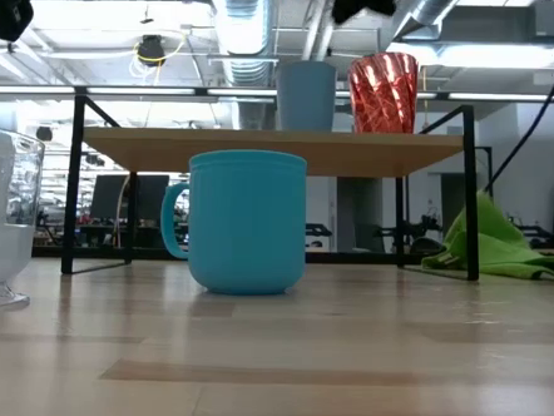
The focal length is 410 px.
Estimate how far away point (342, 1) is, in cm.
54.4
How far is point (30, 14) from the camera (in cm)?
49.8
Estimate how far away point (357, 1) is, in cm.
56.3
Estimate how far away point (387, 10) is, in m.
0.613
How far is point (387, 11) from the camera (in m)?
0.616
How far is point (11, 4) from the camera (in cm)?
43.9
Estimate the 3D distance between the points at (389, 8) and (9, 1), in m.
0.497
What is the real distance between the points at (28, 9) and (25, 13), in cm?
0.6
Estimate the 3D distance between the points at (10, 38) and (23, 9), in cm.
5.6
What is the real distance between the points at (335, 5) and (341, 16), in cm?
2.1
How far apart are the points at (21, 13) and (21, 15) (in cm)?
0.5
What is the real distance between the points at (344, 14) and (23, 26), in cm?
41.0
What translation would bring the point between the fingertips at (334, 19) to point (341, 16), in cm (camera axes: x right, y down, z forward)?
1.1, -0.5, 0.3
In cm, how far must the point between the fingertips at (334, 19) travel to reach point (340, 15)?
1.3
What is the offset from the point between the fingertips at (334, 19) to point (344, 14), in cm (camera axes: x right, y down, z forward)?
1.4, -0.8, 0.2
